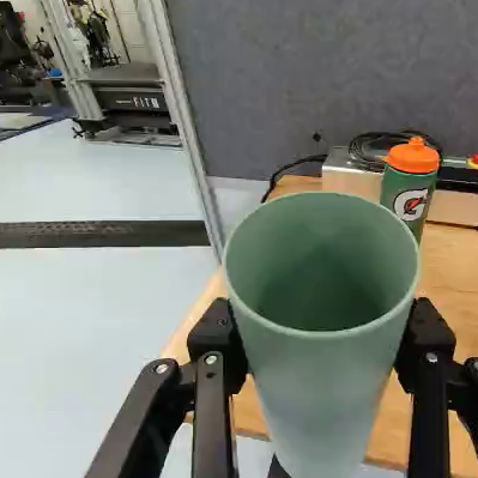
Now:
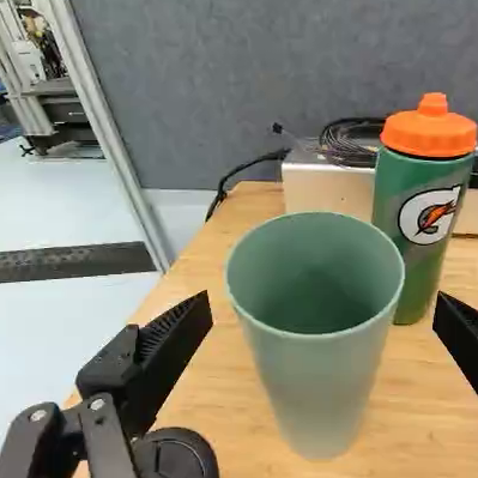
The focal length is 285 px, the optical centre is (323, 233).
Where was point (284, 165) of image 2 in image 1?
[324, 167]
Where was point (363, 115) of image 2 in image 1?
[383, 130]
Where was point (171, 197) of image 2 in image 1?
[228, 183]
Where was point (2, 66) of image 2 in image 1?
[61, 54]
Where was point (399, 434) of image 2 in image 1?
hidden
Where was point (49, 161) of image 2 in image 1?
[97, 143]
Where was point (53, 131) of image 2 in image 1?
[102, 116]
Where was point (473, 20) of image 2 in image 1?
[468, 66]
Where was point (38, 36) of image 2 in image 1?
[84, 23]
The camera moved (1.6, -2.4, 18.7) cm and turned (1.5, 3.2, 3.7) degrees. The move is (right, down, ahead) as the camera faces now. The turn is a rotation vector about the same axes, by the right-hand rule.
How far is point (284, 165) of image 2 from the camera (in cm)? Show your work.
In image 1: (324, 167)
Lens distortion: small
With the camera's turn undone = (324, 167) rotated by (-1.5, -3.2, -3.7) degrees = (304, 175)
Shift in x = 304 - 284 = 20 px
Pixels from centre = 304 - 323 = -19 px
Depth = (focal length * move right - pixels from centre * move ahead) / shift = (285 * 1.6 - (-19) * 18.7) / 20 = (456 - (-355.3)) / 20 = 811.3 / 20 = 40.6 cm
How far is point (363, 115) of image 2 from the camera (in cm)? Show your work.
In image 1: (383, 130)
Lens distortion: small
With the camera's turn undone = (383, 130) rotated by (-1.5, -3.2, -3.7) degrees = (360, 136)
Shift in y = 136 - 115 = 21 px
Pixels from centre = 136 - 233 = -97 px
Depth = (focal length * move down - pixels from centre * move ahead) / shift = (285 * (-2.4) - (-97) * 18.7) / 21 = (-684 - (-1813.9)) / 21 = 1129.9 / 21 = 53.8 cm
